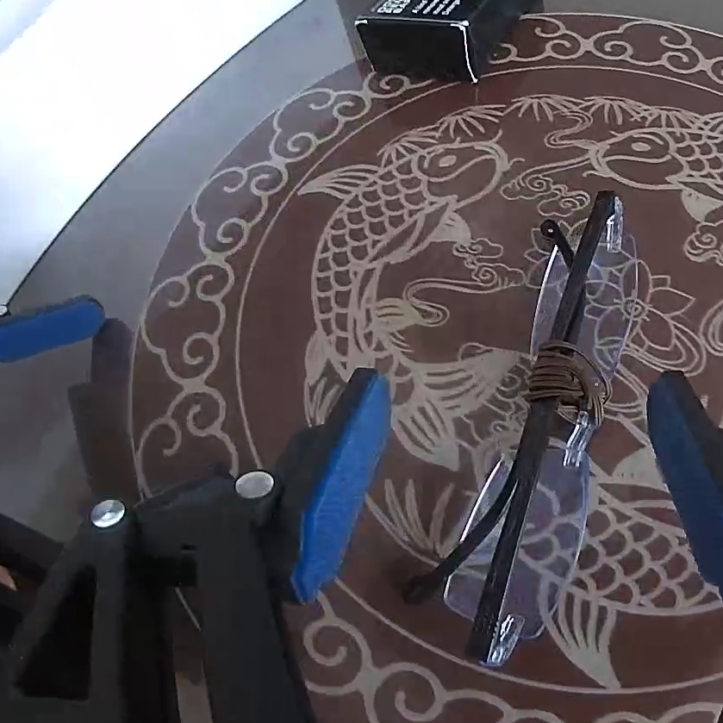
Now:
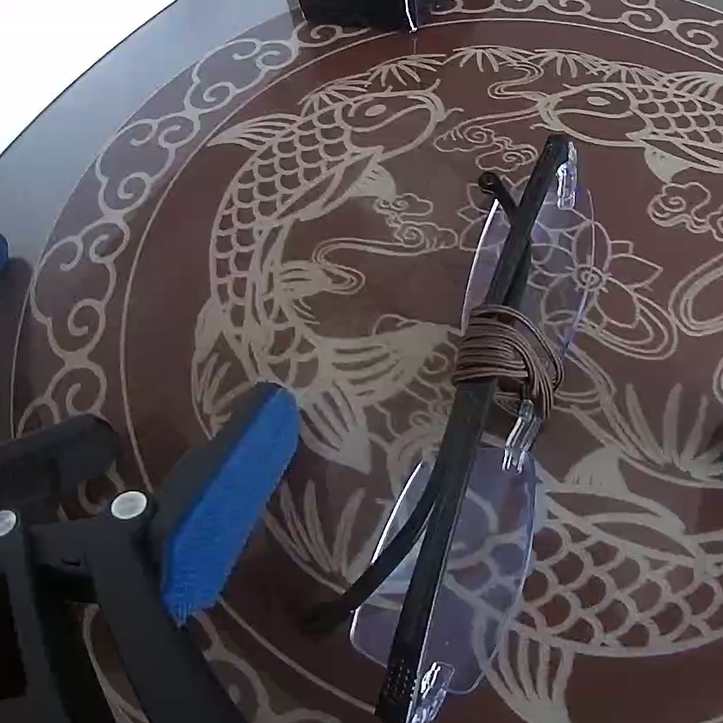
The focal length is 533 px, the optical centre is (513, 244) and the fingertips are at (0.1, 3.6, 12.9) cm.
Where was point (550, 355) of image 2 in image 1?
[600, 375]
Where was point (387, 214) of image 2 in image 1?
[464, 257]
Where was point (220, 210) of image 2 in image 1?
[317, 254]
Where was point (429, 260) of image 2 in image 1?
[502, 297]
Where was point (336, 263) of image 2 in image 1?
[424, 300]
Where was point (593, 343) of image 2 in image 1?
[637, 363]
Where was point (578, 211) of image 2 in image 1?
[625, 251]
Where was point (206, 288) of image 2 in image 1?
[311, 322]
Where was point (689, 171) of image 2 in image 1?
[720, 209]
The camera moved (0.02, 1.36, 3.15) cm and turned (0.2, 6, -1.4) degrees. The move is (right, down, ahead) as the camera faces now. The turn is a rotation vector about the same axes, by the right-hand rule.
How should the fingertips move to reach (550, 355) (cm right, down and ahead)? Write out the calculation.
Same point in image 1: (600, 375)
Lens distortion: too large to triangulate
Estimated depth ~ 11.0 cm
Right of the camera = (x - centre x) * depth / focal length = (550 - 513) * 11.0 / 533 = 0.8 cm
Down from the camera = (y - centre y) * depth / focal length = (355 - 244) * 11.0 / 533 = 2.3 cm
Offset = (right, down, depth) - fingertips = (0.8, 2.3, 11.0) - (0.1, 3.6, 12.9) = (0.7, -1.3, -1.9) cm
Between the fingers? maybe
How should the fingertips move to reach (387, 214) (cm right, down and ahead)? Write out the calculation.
Same point in image 1: (464, 257)
Lens distortion: small
Corrected for the turn = (464, 257) rotated by (-0.2, -6, 1.4) degrees = (407, 257)
Parallax in y = 257 - 214 = 43 px
Pixels from centre = 257 - 244 = 13 px
Depth = (focal length * move down - pixels from centre * move ahead) / parallax = (533 * 1.36 - 13 * 3.15) / 43 = (724.88 - 40.95) / 43 = 683.93 / 43 = 15.9 cm
Right of the camera = (x - centre x) * depth / focal length = (387 - 513) * 15.9 / 533 = -3.8 cm
Down from the camera = (y - centre y) * depth / focal length = (214 - 244) * 15.9 / 533 = -0.9 cm
Offset = (right, down, depth) - fingertips = (-3.8, -0.9, 15.9) - (0.1, 3.6, 12.9) = (-3.9, -4.5, 3.0) cm
Between the fingers? no
